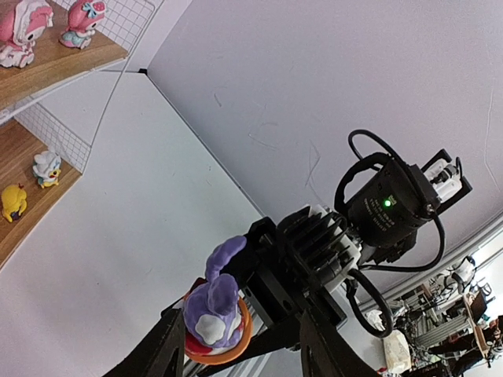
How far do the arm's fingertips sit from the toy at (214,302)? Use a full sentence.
From the fingertips, the distance to the toy at (214,302) comes to 2.8 centimetres.
